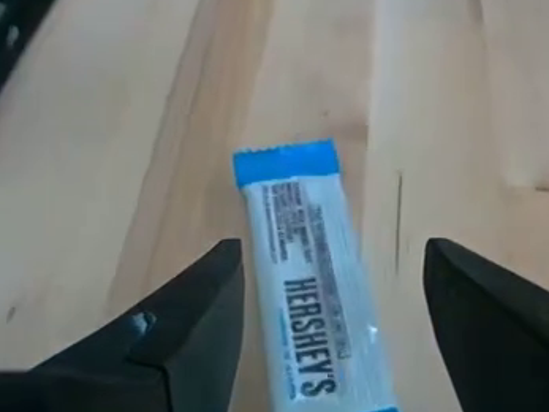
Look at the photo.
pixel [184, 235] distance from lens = 0.16 metres
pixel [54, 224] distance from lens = 0.17 metres
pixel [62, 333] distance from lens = 0.15 metres
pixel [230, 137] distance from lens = 0.18 metres
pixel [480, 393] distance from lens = 0.08 metres
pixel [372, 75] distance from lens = 0.20 metres
